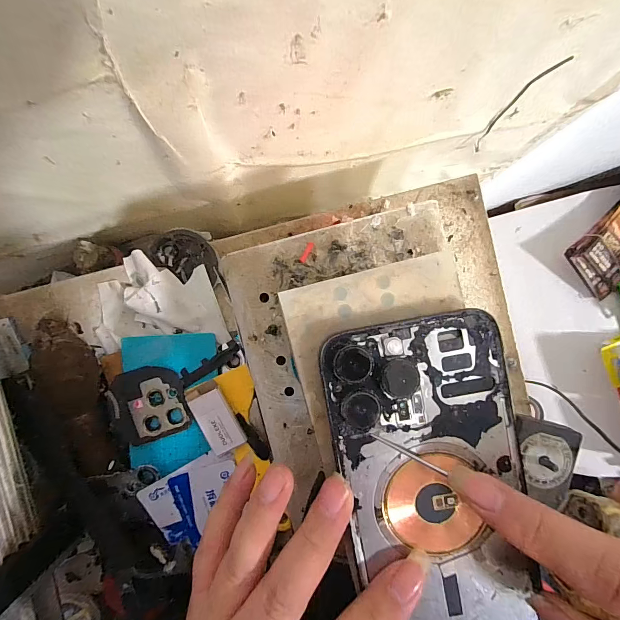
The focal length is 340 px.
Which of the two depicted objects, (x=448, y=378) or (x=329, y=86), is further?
(x=329, y=86)

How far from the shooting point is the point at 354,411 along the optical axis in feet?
0.465

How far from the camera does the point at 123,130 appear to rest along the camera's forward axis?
0.222 meters

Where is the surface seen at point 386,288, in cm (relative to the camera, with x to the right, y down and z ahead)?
(3.4, -0.9, 15.5)

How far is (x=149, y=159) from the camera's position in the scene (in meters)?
0.259

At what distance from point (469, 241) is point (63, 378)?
0.333 m

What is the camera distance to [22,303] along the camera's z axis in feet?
0.909

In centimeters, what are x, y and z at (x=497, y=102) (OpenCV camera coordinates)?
(15.8, -17.3, 30.8)

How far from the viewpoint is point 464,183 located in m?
0.287

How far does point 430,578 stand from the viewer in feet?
0.466

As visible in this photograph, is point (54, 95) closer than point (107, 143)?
Yes

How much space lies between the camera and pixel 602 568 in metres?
0.104

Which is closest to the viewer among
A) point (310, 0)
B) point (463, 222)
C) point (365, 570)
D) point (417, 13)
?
point (365, 570)

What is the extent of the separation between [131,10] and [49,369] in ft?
0.739

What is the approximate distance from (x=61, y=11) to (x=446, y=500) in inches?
10.27

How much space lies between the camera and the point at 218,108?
22.7 centimetres

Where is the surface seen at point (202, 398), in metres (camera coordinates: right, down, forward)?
(-0.081, 0.068, 0.251)

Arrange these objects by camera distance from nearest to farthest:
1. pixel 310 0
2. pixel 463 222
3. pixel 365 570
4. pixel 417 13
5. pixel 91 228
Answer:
pixel 365 570 < pixel 310 0 < pixel 417 13 < pixel 463 222 < pixel 91 228

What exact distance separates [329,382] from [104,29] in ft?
0.609

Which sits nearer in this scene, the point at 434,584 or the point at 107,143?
the point at 434,584

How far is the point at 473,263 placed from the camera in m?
0.287

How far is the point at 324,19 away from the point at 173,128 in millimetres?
109

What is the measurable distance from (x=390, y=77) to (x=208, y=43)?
0.403 feet
